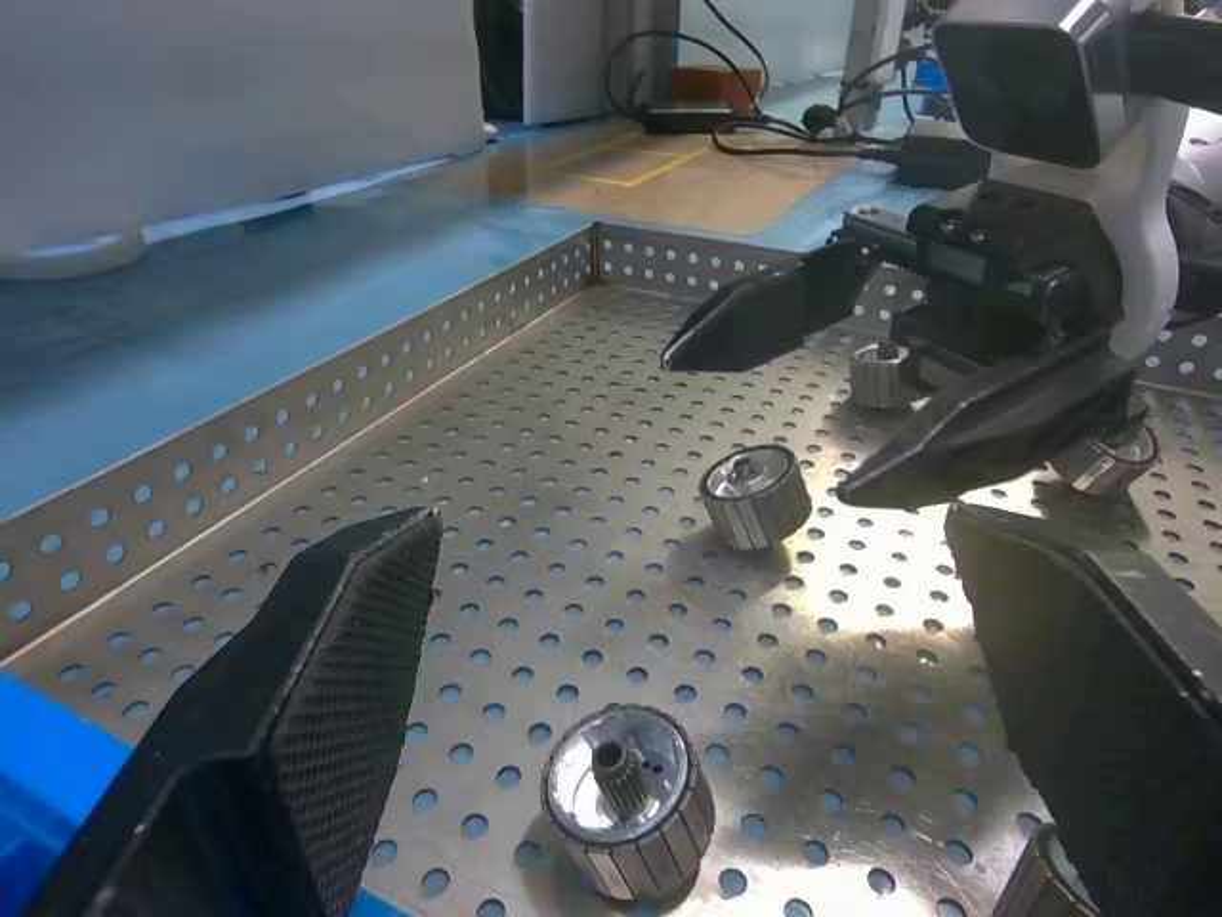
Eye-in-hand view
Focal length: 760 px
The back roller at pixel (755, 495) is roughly 3.4 centimetres across.
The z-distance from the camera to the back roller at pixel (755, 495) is 25.4 centimetres.
